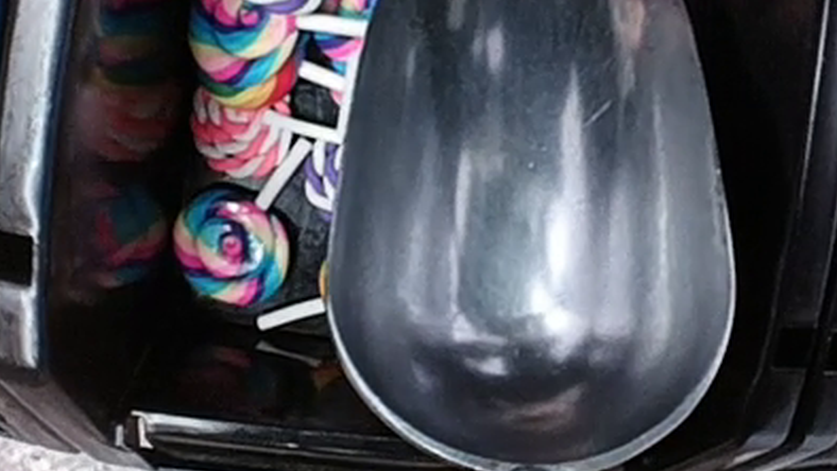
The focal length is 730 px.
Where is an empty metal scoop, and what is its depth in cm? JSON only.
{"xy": [534, 206], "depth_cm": 9.6}
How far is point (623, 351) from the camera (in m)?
0.092
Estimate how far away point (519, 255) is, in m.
0.094
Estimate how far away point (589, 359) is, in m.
0.090
